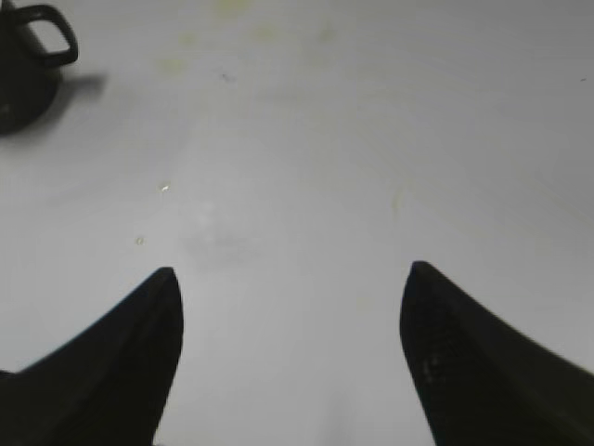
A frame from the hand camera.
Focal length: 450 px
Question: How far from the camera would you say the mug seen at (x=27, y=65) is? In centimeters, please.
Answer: Around 35.3 cm

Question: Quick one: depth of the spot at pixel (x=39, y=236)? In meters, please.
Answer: Around 0.347 m

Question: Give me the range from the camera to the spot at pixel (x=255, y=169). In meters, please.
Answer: Around 0.375 m

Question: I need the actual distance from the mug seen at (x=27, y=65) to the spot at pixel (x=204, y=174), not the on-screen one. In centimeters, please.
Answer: Around 15.6 cm

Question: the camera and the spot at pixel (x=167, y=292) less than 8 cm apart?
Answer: No

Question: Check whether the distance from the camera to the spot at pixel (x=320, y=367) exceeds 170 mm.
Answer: Yes

